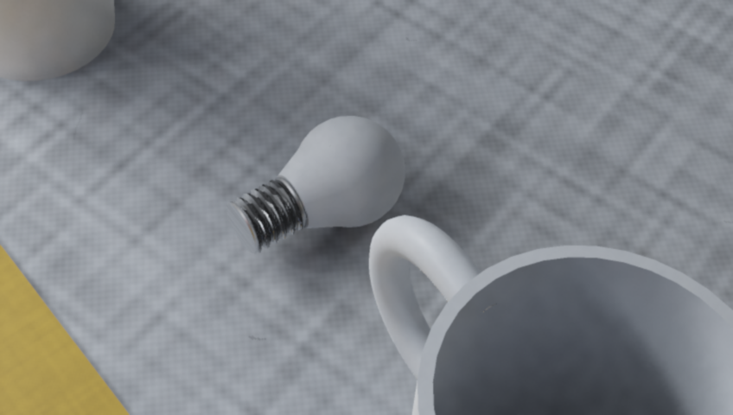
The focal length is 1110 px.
point (303, 197) vs the mug at pixel (552, 330) depth delta (inches) = 2
camera-to-bulb at pixel (324, 184) distance (inches) = 12
range to point (506, 355) (inches) = 10
estimated depth of point (451, 284) (inches) = 9
